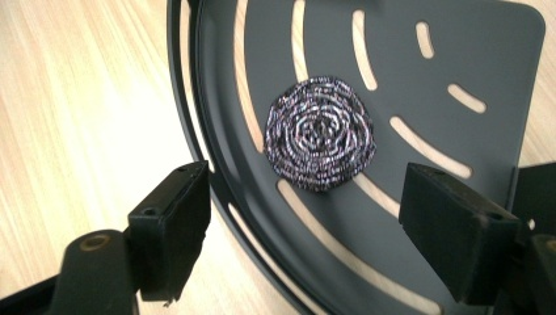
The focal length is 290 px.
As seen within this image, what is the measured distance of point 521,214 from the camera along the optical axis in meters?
0.151

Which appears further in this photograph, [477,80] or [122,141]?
[122,141]

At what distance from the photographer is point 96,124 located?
199 millimetres

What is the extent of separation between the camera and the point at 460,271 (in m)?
0.070

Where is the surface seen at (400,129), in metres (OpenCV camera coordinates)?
(0.076, -0.018, 0.173)

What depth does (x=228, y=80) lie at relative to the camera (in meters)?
0.190

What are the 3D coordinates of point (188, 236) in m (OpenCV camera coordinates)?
(-0.025, 0.022, 0.080)

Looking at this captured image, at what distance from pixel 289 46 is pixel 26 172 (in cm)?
20.4

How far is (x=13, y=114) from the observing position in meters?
0.208

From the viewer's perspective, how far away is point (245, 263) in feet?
0.576

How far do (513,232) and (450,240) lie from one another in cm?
1.4

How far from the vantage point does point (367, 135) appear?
5.50 inches

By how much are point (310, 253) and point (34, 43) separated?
25.2cm

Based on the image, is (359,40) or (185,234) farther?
(359,40)

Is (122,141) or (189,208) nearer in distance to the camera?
(189,208)

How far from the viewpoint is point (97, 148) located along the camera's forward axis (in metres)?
0.197

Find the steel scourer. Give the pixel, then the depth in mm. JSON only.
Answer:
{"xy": [321, 135], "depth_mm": 140}

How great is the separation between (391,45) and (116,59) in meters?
0.190
